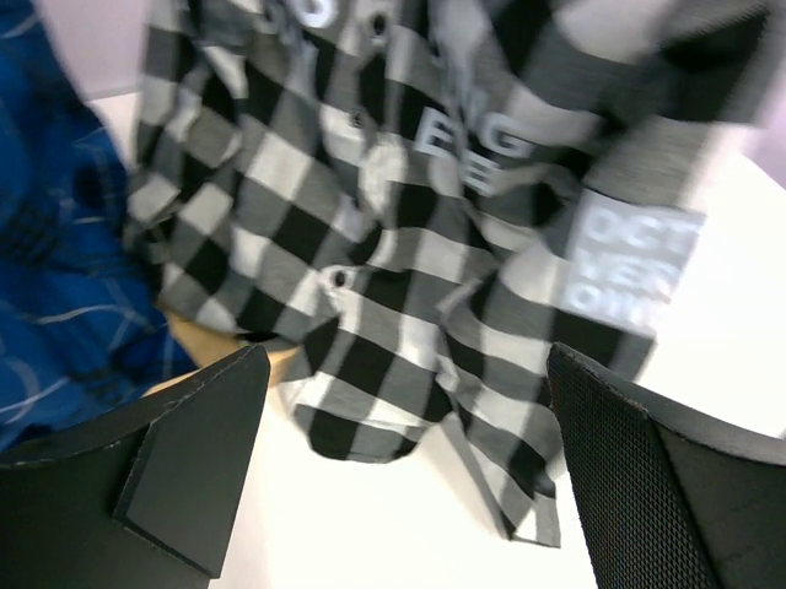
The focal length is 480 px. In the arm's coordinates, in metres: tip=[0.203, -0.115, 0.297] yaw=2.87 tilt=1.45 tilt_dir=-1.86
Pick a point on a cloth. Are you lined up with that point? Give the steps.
Cloth: at (86, 340)
Going straight down, the gripper lands at: (350, 510)
Error right in the picture ≈ -0.162 m
Error up in the picture ≈ 0.059 m
Picture right, in the arm's axes = (cos(yaw), sin(yaw)) = (cos(2.87), sin(2.87)) = (-0.963, 0.268)
Picture up, in the arm's axes = (-sin(yaw), cos(yaw)) = (-0.268, -0.963)
Move = error right × picture right + error up × picture up = -0.162 × (-0.963, 0.268) + 0.059 × (-0.268, -0.963) = (0.140, -0.100) m
Goal = tip + move = (0.203, -0.115) + (0.140, -0.100) = (0.343, -0.215) m
Distance to move = √(0.140² + (-0.100)²) = 0.172 m
Lined up (within 0.02 m)? 0.172 ≥ 0.02, so no
